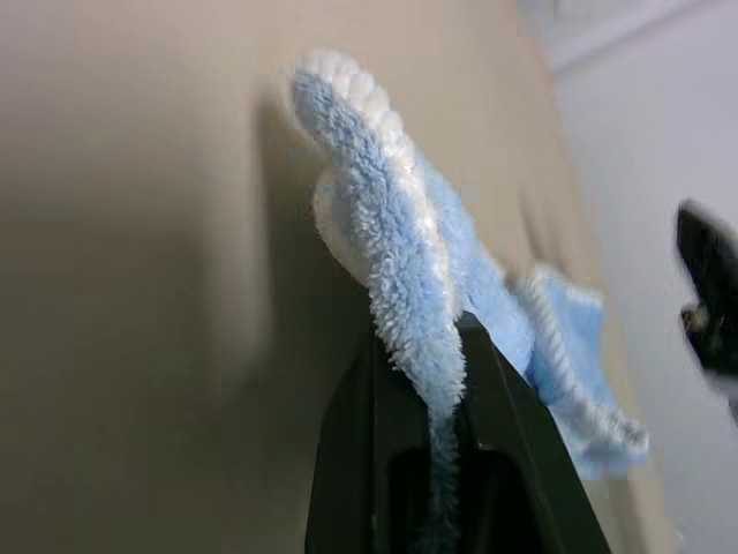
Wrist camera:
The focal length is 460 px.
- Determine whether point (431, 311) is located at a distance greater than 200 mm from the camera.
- no
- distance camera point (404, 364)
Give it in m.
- 0.065 m
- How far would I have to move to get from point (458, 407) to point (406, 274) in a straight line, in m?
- 0.020 m
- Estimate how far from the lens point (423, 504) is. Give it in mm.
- 62 mm
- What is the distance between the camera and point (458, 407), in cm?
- 6.3 cm
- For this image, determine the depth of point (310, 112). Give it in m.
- 0.078 m
